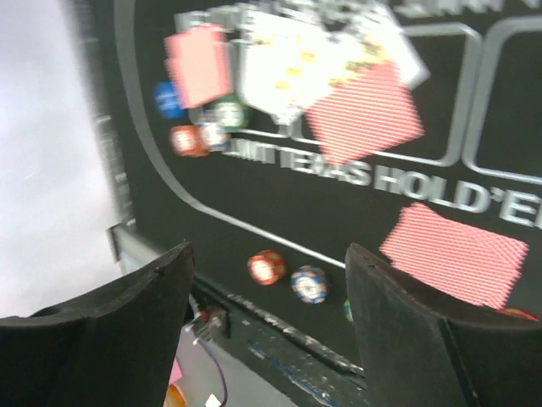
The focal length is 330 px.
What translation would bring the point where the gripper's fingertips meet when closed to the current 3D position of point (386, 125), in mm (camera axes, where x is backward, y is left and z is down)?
(-118, -94, -86)

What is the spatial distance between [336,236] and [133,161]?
41.2 centimetres

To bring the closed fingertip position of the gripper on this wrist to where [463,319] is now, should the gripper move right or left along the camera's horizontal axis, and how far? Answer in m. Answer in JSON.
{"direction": "right", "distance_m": 0.041}

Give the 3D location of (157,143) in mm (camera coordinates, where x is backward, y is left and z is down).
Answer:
(-511, 176, -97)

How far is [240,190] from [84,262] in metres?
0.548

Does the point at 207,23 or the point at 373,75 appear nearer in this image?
the point at 373,75

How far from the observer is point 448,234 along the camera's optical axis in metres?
0.265

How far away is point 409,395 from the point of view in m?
0.082

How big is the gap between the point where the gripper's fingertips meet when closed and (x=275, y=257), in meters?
0.265

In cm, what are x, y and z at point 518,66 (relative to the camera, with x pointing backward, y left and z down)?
(-20.1, -15.1, -8.6)

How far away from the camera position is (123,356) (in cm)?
8.1

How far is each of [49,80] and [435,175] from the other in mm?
679

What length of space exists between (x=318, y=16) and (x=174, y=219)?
0.396 m

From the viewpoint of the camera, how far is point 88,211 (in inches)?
29.06

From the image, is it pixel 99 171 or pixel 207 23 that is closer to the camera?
pixel 207 23

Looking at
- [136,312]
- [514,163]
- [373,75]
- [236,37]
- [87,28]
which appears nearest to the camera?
[136,312]

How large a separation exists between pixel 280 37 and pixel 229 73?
3.16 inches

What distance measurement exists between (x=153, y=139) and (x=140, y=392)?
1.557 ft

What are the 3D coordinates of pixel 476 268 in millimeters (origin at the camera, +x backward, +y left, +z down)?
(-259, -162, 48)

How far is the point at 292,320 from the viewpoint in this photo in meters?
0.441

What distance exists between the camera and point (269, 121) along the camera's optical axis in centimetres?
34.7

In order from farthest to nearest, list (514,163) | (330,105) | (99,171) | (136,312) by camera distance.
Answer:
(99,171), (330,105), (514,163), (136,312)

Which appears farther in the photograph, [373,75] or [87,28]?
[87,28]

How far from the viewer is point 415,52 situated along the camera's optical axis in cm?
23.4

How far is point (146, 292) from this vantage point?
0.095 meters

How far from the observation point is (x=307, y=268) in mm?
376

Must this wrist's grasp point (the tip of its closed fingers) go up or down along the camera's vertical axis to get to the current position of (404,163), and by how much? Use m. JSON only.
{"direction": "up", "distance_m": 0.055}
